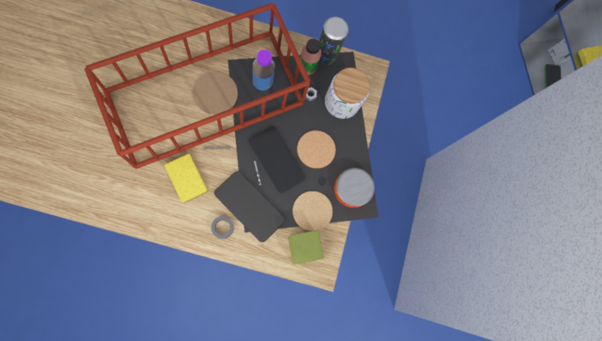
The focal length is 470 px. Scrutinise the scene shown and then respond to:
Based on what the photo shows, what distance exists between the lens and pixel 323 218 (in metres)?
1.039

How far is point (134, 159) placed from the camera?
1013mm

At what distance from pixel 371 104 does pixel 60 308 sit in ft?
4.074

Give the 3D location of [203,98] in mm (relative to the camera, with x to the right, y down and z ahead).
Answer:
(-219, -163, 1063)

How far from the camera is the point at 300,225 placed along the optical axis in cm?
103.0

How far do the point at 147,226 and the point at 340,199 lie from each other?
415mm

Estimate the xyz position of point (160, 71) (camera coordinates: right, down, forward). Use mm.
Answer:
(-314, -222, 1055)

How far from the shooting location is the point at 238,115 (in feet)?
3.503

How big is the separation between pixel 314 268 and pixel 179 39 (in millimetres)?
553

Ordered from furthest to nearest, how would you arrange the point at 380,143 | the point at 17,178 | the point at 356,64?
the point at 380,143, the point at 356,64, the point at 17,178

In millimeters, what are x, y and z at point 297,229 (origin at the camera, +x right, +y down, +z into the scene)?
(-8, 129, 1032)

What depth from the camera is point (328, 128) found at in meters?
1.084

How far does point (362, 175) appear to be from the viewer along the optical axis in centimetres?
103.5

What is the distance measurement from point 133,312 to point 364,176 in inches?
40.15

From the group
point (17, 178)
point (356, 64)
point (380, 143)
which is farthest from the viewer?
point (380, 143)

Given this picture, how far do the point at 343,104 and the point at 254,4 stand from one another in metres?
1.051

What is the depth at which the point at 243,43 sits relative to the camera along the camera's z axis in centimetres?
109.0

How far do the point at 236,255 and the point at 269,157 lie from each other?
0.226 m

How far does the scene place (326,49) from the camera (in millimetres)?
1040

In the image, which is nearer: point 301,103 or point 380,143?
point 301,103

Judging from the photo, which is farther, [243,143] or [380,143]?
[380,143]

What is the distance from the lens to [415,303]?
1.506 metres
